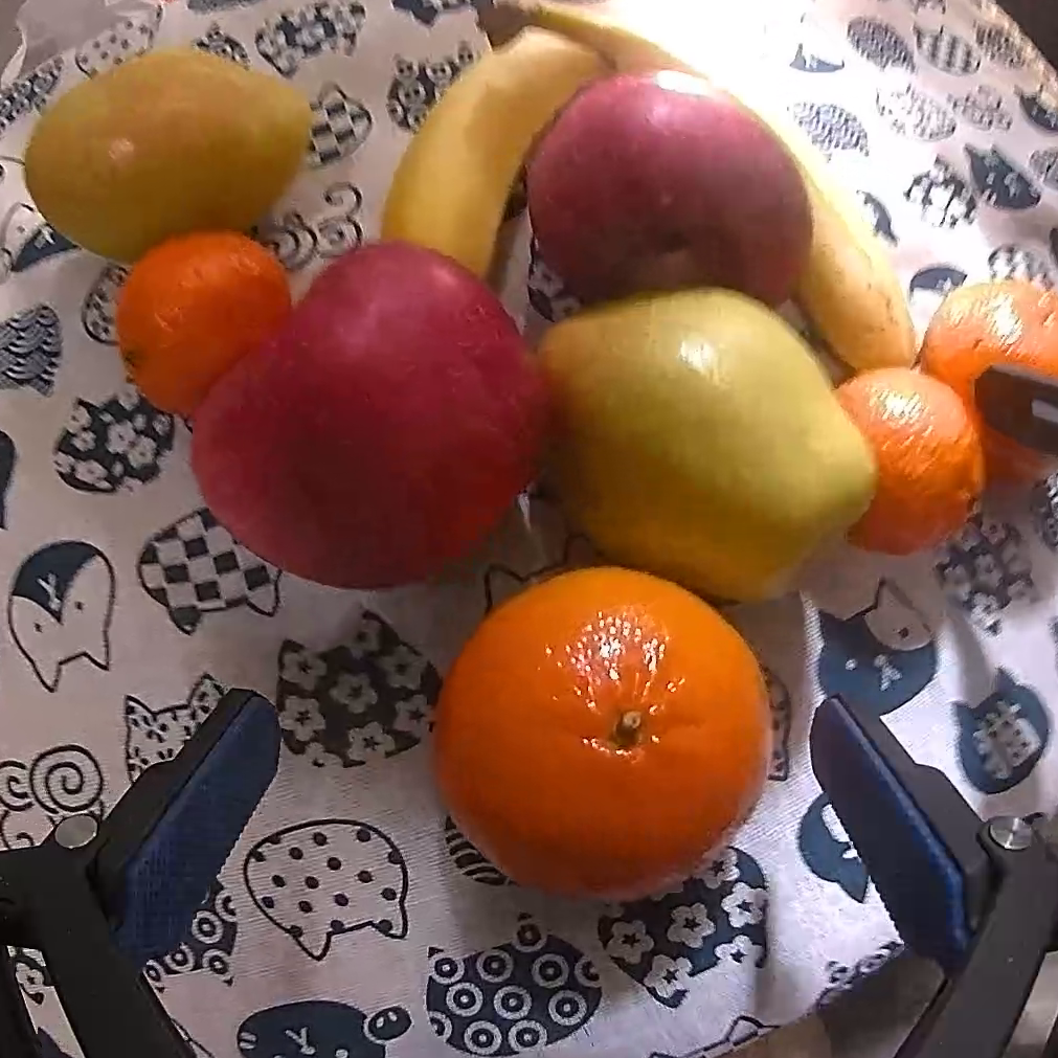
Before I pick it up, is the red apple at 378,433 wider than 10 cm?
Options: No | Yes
No
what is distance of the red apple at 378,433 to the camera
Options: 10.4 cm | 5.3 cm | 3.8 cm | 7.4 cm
10.4 cm
